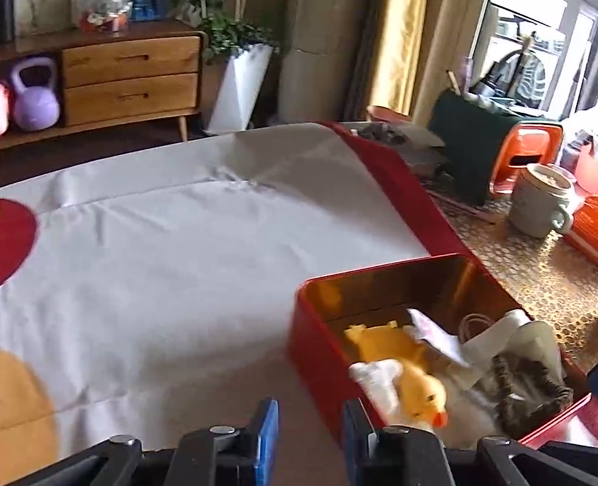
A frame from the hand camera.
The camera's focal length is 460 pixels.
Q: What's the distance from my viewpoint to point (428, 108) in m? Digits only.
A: 1.74
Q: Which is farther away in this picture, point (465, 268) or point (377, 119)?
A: point (377, 119)
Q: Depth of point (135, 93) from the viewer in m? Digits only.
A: 1.49
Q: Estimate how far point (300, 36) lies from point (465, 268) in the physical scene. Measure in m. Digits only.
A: 1.55
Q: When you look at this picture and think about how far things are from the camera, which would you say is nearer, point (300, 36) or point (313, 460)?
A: point (313, 460)
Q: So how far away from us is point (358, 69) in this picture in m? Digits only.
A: 1.70
